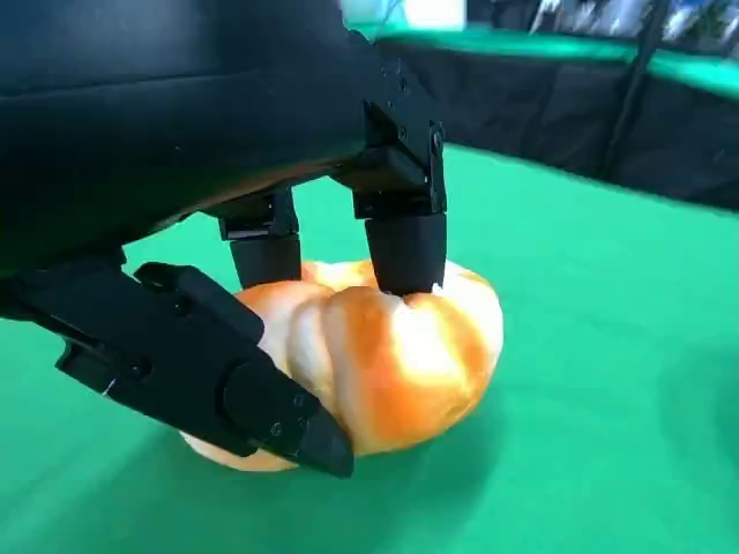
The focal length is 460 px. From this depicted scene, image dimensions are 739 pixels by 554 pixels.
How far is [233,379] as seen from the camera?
0.090 meters

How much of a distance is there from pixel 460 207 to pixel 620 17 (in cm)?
72.6

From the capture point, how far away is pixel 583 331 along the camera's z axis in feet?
0.775

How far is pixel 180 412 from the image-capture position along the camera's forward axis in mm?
84

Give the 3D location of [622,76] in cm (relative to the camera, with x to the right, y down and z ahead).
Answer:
(43.7, -35.9, 79.5)

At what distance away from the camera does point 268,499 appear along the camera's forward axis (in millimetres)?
141

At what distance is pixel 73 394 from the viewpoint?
0.562 ft

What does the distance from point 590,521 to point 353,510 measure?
0.075 metres

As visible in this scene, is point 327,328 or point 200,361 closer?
point 200,361

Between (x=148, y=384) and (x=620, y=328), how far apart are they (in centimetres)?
23.7

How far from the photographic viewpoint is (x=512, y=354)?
0.214 m

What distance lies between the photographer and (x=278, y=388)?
9.8 centimetres

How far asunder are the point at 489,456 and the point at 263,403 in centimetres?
9.9

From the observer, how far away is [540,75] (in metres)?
0.850

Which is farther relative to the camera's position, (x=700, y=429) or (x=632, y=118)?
(x=632, y=118)

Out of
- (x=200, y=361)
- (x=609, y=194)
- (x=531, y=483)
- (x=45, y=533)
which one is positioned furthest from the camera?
(x=609, y=194)

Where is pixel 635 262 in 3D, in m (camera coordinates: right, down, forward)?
(0.183, -0.012, 0.318)

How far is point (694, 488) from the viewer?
0.514ft

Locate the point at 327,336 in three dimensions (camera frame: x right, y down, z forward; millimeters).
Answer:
(-13, 16, 125)

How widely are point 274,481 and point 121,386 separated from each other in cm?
8.6

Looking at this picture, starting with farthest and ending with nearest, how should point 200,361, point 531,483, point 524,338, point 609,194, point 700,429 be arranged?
point 609,194, point 524,338, point 700,429, point 531,483, point 200,361

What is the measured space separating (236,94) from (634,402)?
198mm

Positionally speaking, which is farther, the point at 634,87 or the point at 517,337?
the point at 634,87
